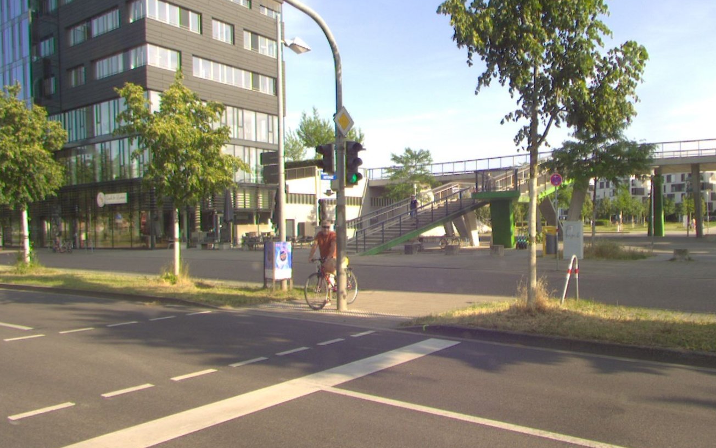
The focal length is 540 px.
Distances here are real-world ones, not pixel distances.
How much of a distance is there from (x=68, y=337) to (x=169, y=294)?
426 cm

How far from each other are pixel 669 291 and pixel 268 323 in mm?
9835

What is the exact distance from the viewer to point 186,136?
1444 centimetres

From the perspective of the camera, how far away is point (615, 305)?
11.0 meters

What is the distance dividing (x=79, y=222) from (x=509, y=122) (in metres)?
45.6

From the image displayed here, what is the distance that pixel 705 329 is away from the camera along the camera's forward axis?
23.3 feet

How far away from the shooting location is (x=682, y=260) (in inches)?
752

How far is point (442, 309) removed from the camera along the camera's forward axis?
10.5 metres

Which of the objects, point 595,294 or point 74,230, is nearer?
point 595,294

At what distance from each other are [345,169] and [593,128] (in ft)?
14.9

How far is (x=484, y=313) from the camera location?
9.31 m

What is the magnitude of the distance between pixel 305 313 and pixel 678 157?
38.9 metres

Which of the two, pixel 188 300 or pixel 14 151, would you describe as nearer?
pixel 188 300

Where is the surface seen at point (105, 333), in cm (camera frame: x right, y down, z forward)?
(-381, 161, 873)

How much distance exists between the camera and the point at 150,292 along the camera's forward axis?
1330 centimetres

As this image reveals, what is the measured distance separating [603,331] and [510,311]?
1.81 meters

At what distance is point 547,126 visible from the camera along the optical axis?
27.2 ft

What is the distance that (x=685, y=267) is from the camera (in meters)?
17.2

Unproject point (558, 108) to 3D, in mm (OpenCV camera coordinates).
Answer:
(3229, -1789, 8380)

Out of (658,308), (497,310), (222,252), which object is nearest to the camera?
(497,310)

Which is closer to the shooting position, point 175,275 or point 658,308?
point 658,308

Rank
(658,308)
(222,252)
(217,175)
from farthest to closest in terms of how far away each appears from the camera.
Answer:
(222,252) → (217,175) → (658,308)

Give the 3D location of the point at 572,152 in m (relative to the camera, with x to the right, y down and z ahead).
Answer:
(9.38, -3.01, 22.70)
